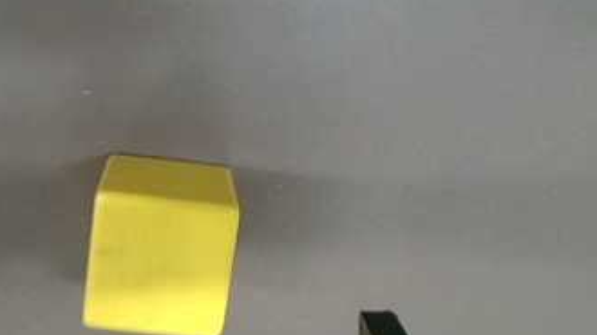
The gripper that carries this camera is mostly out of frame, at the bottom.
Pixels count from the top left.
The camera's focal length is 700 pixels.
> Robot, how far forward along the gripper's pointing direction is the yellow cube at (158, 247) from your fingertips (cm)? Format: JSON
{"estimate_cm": 7.4}
